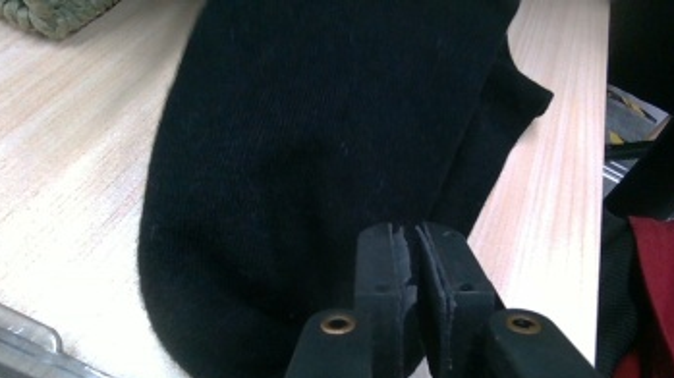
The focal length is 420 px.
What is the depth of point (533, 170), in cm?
17.6
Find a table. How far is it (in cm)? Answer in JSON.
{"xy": [45, 164], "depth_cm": 11.3}
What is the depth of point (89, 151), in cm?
11.9
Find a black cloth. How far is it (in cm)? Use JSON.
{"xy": [315, 145], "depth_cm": 12.0}
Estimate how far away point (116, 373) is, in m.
0.097
